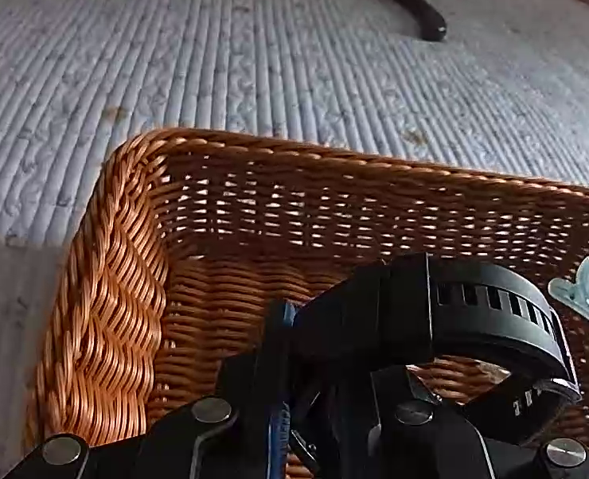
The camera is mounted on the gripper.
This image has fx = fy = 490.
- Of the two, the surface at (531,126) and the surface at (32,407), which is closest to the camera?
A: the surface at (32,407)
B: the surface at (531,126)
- A
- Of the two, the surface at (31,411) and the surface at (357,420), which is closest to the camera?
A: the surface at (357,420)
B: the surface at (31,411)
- A
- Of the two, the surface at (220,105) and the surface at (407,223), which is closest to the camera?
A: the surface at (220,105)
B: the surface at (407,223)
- B
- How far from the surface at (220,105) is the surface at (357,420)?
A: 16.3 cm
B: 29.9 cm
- B
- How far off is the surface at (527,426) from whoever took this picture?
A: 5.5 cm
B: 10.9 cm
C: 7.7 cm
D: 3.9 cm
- B
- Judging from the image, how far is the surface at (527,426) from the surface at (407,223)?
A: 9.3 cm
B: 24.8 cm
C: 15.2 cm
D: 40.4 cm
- C
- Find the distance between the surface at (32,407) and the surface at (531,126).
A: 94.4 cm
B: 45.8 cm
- B
